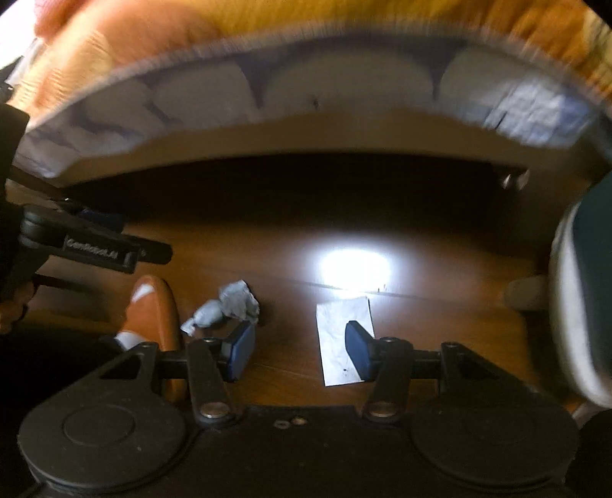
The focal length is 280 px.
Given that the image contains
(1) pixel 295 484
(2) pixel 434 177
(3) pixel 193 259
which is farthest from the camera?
(3) pixel 193 259

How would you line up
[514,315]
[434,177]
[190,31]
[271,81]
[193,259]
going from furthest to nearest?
[193,259], [434,177], [514,315], [271,81], [190,31]

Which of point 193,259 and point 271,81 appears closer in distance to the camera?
point 271,81

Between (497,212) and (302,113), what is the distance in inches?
14.29

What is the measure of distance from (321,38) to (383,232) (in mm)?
331

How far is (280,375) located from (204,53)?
0.424m

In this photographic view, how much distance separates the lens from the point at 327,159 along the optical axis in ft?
1.572

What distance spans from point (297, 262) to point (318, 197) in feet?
0.379

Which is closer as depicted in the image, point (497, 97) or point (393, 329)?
point (497, 97)

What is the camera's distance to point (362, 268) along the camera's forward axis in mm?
428

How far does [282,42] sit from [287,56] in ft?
0.042

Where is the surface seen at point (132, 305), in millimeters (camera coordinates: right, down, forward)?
(-332, 85, 494)

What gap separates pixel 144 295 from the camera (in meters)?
0.496

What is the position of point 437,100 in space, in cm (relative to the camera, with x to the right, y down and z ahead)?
(10.0, -11.8, 16.7)

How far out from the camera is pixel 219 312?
1.514 ft

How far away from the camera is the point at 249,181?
1.692 feet

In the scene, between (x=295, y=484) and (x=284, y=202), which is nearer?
(x=295, y=484)

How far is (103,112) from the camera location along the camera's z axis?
0.695 feet

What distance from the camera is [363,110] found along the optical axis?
0.203 m

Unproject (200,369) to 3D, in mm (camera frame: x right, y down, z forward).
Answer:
(-29, 31, 76)

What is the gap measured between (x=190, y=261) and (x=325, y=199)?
27.6cm

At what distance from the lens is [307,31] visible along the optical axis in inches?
5.06

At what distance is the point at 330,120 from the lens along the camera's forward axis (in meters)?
0.224
